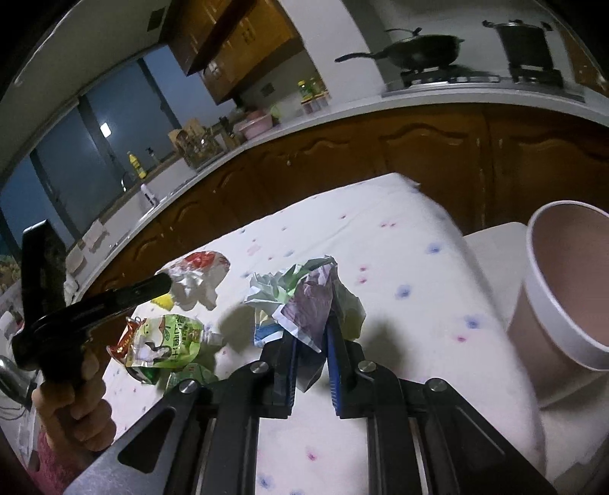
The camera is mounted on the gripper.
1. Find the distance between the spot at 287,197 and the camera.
I'd estimate 137.3 centimeters.
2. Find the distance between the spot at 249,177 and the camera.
I'd estimate 143.0 centimeters.
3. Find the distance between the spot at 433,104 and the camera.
I'd estimate 48.2 centimeters.
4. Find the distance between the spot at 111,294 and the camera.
I'd estimate 13.0 centimeters.
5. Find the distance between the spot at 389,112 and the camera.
I'd estimate 60.6 centimeters.
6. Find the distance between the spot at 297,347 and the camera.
I'd estimate 9.3 centimeters.
